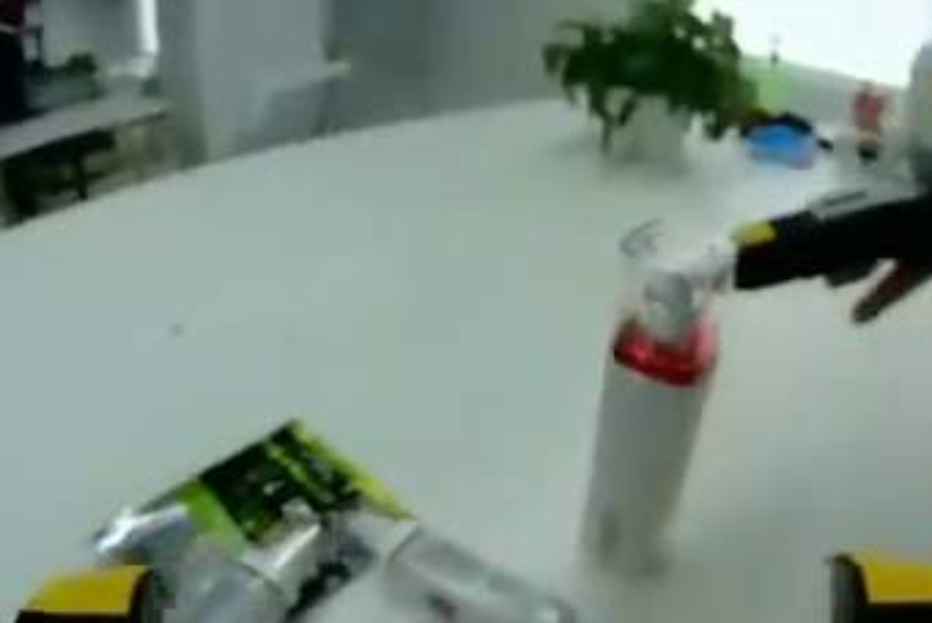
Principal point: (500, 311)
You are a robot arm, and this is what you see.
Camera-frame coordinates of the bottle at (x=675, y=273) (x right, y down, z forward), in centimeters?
6.1, -1.0, 19.3
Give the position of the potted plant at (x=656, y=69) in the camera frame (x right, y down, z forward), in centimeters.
26.1, -38.0, 88.2
